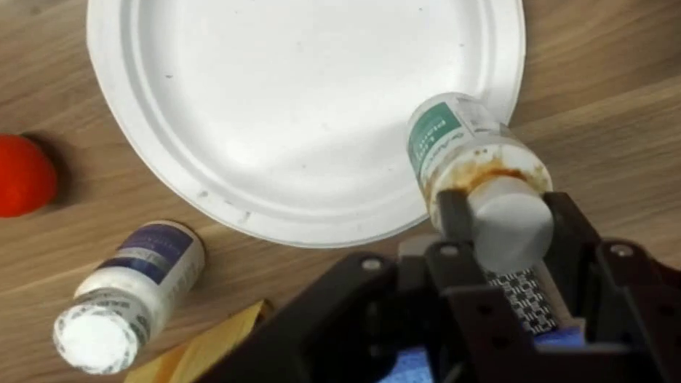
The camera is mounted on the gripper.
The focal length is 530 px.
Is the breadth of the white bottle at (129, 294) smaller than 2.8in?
yes

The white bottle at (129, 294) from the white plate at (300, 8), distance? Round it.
~7in

